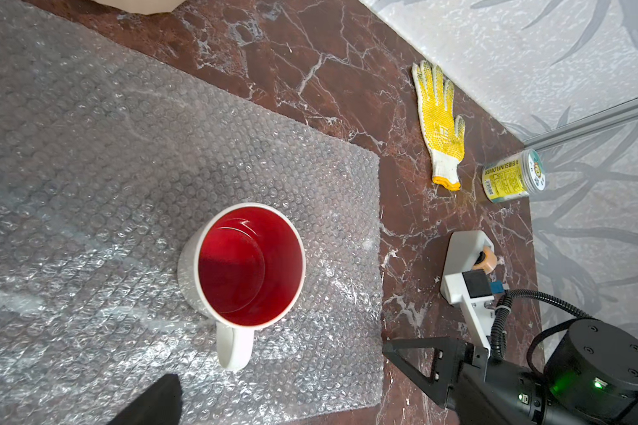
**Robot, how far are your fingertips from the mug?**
19.0 cm

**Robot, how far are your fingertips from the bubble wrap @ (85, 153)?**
24.8 cm

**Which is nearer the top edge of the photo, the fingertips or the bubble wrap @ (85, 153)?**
the bubble wrap @ (85, 153)

